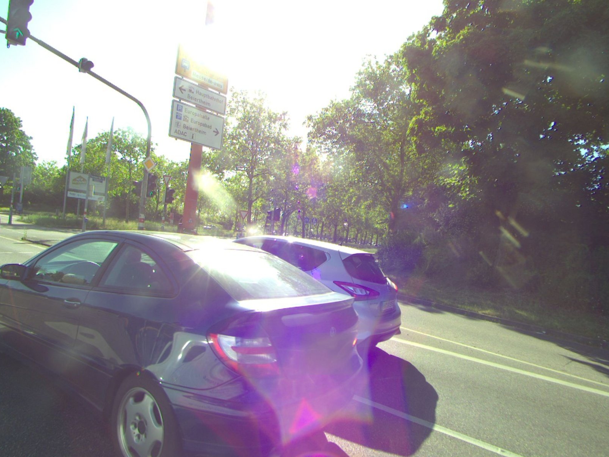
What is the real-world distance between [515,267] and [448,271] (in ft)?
7.61

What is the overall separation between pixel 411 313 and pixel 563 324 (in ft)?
22.2

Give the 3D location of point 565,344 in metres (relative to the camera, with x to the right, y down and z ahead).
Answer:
(5.73, 2.46, 8.27)

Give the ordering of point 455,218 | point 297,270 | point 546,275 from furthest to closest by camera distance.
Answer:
point 455,218, point 546,275, point 297,270

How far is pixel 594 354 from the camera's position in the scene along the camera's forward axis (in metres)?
7.64

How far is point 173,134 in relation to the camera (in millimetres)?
12055

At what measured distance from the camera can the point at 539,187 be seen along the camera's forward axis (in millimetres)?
10611

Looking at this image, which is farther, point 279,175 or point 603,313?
point 279,175

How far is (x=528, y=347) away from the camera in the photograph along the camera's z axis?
7481 millimetres

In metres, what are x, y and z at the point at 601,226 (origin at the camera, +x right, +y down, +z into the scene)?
(10.67, -0.08, 13.69)

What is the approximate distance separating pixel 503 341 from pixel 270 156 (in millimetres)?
29368

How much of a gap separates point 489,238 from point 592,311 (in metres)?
5.02

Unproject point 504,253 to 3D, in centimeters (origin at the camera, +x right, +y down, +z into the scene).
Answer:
(695, 83, 1314)

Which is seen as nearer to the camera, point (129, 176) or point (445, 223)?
point (445, 223)

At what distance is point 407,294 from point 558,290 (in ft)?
30.5

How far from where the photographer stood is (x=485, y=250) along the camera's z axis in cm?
1549

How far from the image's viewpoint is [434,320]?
9.27 meters

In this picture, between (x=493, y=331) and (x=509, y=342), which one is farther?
(x=493, y=331)

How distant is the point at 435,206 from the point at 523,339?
788cm

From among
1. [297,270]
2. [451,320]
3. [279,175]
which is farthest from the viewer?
[279,175]

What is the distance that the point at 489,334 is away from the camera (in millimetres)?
8374

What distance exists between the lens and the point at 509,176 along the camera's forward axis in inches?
445

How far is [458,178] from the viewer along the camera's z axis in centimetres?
1661
